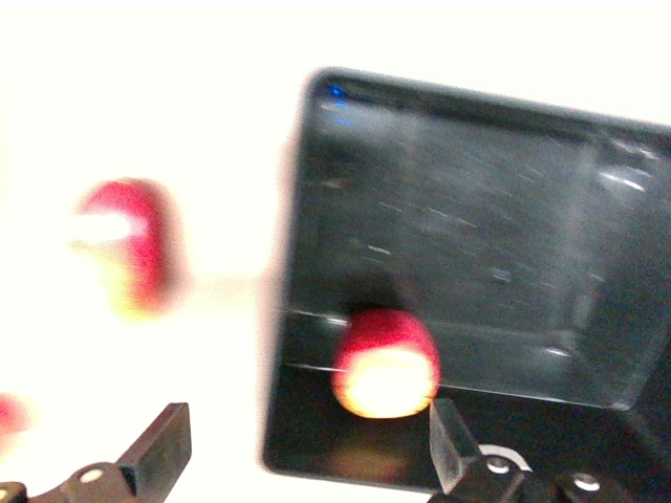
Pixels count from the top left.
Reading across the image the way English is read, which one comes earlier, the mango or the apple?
the mango
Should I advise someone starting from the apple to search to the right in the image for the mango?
no
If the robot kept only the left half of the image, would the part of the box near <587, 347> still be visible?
no
